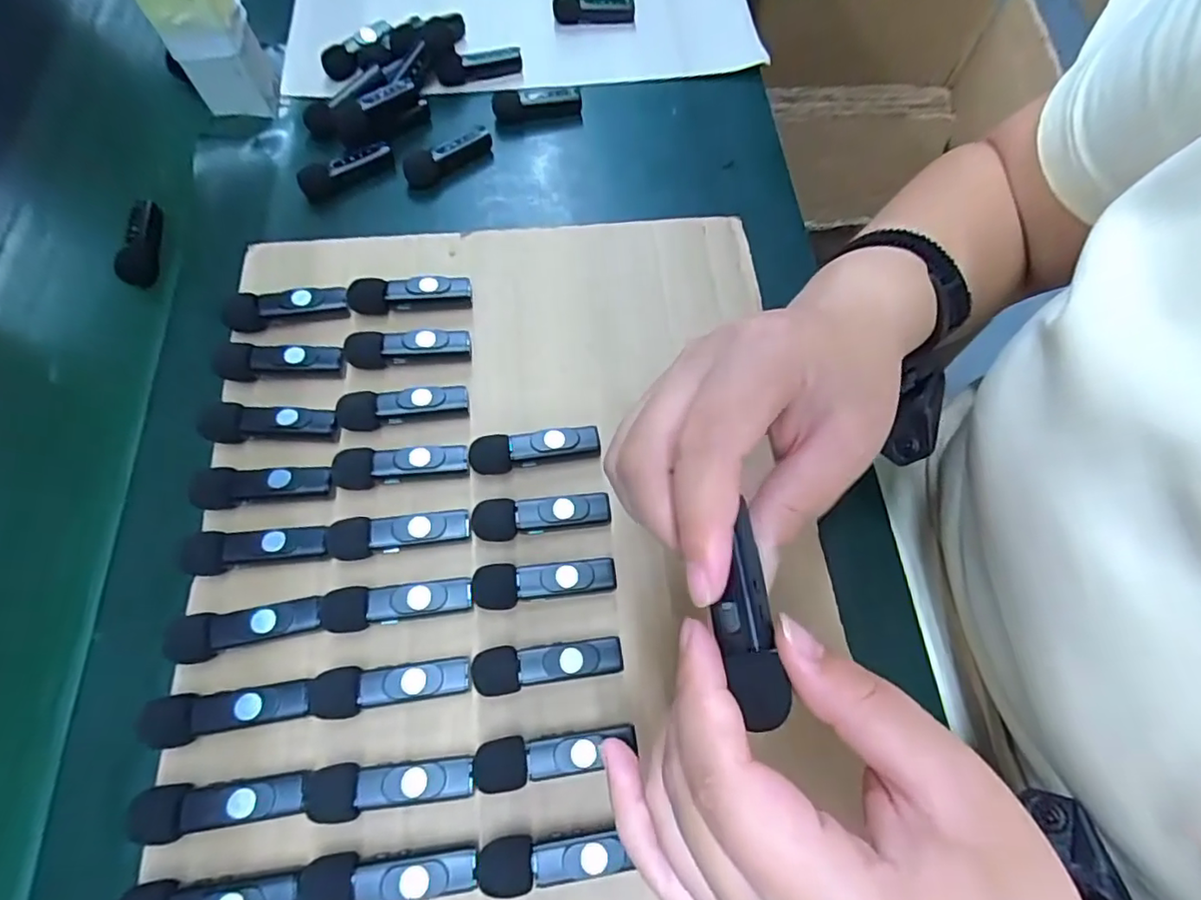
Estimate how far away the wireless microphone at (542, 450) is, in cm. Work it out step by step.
Opposite edges: (467, 458), (600, 441)
Physical span across the line of sight ≈ 6.7 cm
Span in the image = √((600 − 467)² + (458 − 441)²) = 134 px
Focal length ≈ 580 px
Distance = focal length × physical span / span in the image = 580 × 6.7 / 134 = 29.0 cm
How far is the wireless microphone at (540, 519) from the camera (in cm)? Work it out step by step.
Opposite edges: (470, 522), (610, 513)
Physical span across the line of sight ≈ 6.8 cm
Span in the image = √((610 − 470)² + (522 − 513)²) = 140 px
Distance = focal length × physical span / span in the image = 580 × 6.8 / 140 = 28.2 cm
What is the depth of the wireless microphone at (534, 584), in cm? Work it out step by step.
Opposite edges: (471, 588), (616, 580)
Physical span across the line of sight ≈ 6.7 cm
Span in the image = √((616 − 471)² + (588 − 580)²) = 145 px
Distance = focal length × physical span / span in the image = 580 × 6.7 / 145 = 26.8 cm
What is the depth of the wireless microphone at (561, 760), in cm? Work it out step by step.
Opposite edges: (470, 775), (635, 736)
Physical span across the line of sight ≈ 7.0 cm
Span in the image = √((635 − 470)² + (775 − 736)²) = 170 px
Distance = focal length × physical span / span in the image = 580 × 7.0 / 170 = 23.9 cm
